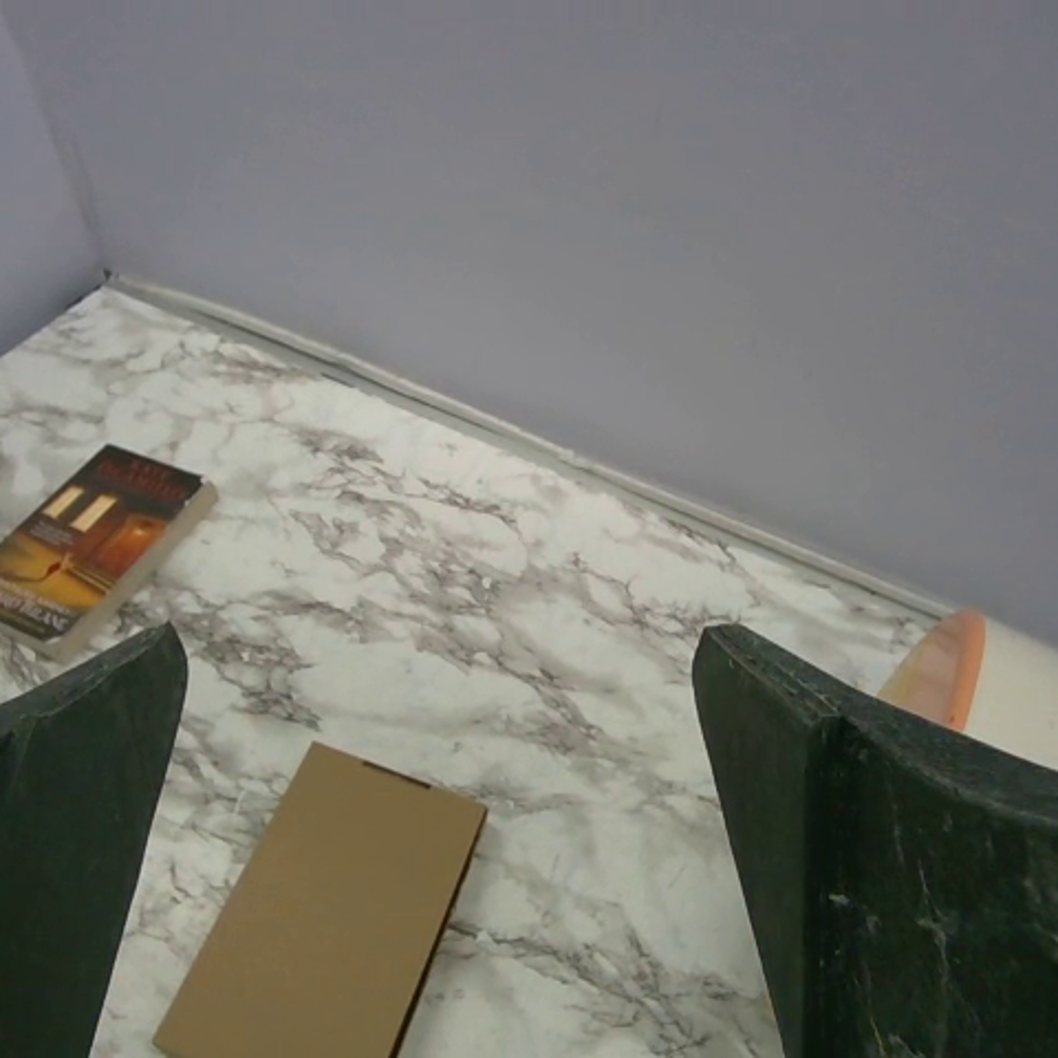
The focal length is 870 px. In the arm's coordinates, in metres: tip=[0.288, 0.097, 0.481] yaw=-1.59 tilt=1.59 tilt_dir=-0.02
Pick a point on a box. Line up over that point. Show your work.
Box: at (309, 968)
Going straight down, the gripper lands: below the image
Gap right in the image ≈ -0.087 m
Gap up in the image ≈ 0.057 m
Image right, in the arm's axes = (cos(yaw), sin(yaw)) = (cos(-1.59), sin(-1.59)) = (-0.019, -1.000)
Image up, in the arm's axes = (-sin(yaw), cos(yaw)) = (1.000, -0.019)
Move = gap right × image right + gap up × image up = -0.087 × (-0.019, -1.000) + 0.057 × (1.000, -0.019) = (0.059, 0.086) m
Goal = tip + move = (0.288, 0.097) + (0.059, 0.086) = (0.347, 0.183) m
Length of the move = √(0.059² + 0.086²) = 0.104 m
Lined up already (within 0.02 m)? 0.104 ≥ 0.02, so no
